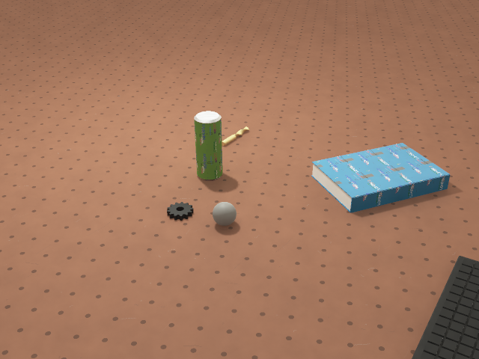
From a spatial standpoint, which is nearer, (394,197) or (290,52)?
(394,197)

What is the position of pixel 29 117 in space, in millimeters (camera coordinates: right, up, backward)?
(-533, 157, -1441)

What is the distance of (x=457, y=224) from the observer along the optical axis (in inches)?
39.99

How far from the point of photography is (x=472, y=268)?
886mm

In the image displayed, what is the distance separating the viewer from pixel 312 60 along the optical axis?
1.824 m

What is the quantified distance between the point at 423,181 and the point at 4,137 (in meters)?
0.947

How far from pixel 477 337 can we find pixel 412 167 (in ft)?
1.440

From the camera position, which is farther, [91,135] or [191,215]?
[91,135]

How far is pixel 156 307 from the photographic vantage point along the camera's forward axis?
83.4cm

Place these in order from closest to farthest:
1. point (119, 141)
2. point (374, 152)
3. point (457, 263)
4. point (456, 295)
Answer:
point (456, 295) < point (457, 263) < point (374, 152) < point (119, 141)

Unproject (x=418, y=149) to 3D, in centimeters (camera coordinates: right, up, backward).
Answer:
(40.0, 6.8, -127.2)

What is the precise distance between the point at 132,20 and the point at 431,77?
3.972ft

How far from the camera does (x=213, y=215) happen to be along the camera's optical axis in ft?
3.285

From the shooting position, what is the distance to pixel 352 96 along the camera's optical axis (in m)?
1.552

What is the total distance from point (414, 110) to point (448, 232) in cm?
55.1

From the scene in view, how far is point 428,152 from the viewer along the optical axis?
125.9 centimetres

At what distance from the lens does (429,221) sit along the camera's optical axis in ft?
3.362
